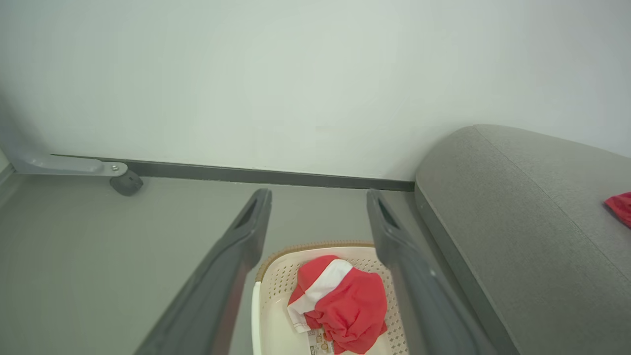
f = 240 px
Give the range difference of pixel (x=142, y=248) relative to pixel (x=557, y=284). A rough figure will do. Reply in plain English. 11 centimetres more distance.
Hey, which is nearer the camera, pixel (x=174, y=208) or pixel (x=403, y=147)? Reply in plain English. pixel (x=174, y=208)
Please report how much more distance separates the camera from pixel (x=374, y=126) than from pixel (x=368, y=287). A rough figure will do. Reply in plain English. Depth difference is 20 centimetres.
